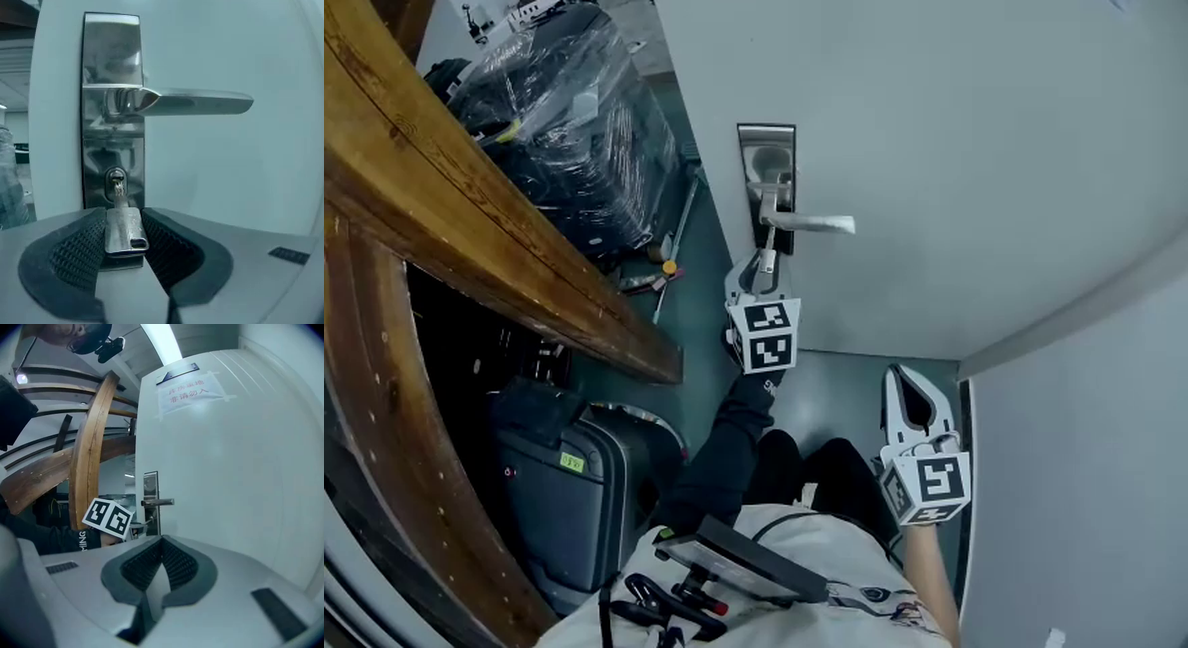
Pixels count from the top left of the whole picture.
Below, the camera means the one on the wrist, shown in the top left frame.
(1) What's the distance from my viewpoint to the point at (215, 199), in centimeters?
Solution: 21.4 cm.
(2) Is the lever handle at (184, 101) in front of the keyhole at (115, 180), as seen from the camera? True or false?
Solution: true
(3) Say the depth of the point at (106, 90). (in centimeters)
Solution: It's 12.6 cm away.
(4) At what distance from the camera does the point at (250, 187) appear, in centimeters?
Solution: Estimated at 24.3 cm.
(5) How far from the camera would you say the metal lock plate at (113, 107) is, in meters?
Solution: I'd estimate 0.126 m.
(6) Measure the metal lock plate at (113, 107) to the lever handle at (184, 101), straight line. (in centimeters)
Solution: Roughly 6.6 cm.
